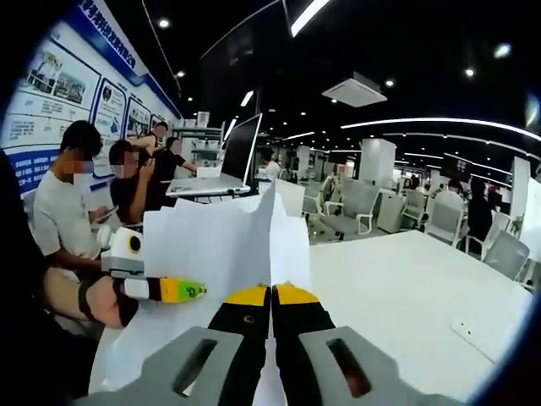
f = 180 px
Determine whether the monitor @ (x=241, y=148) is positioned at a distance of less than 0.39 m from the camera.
No.

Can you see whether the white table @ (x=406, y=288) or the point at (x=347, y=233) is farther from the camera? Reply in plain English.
The more distant is the point at (x=347, y=233).

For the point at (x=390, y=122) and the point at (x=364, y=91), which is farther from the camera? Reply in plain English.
That would be the point at (x=390, y=122).

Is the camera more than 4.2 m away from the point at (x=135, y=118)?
No.

